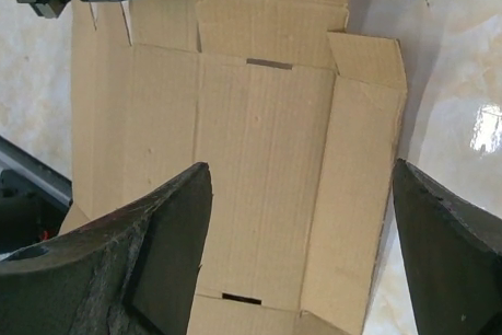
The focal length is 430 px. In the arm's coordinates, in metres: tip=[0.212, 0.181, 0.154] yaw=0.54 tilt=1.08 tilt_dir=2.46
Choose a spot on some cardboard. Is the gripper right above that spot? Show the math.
Cardboard: at (240, 76)
Spot straight below the gripper: (428, 165)
Error right in the image ≈ -0.100 m
Error up in the image ≈ 0.057 m
Image right, in the arm's axes = (cos(yaw), sin(yaw)) = (cos(0.54), sin(0.54)) = (0.858, 0.514)
Image up, in the arm's axes = (-sin(yaw), cos(yaw)) = (-0.514, 0.858)
Move = error right · image right + error up · image up = -0.100 · (0.858, 0.514) + 0.057 · (-0.514, 0.858) = (-0.115, -0.002) m
Goal = tip + move = (0.212, 0.181) + (-0.115, -0.002) = (0.097, 0.179) m
Length of the move = √((-0.115)² + (-0.002)²) = 0.115 m
Lined up (within 0.02 m)? 0.115 ≥ 0.02, so no
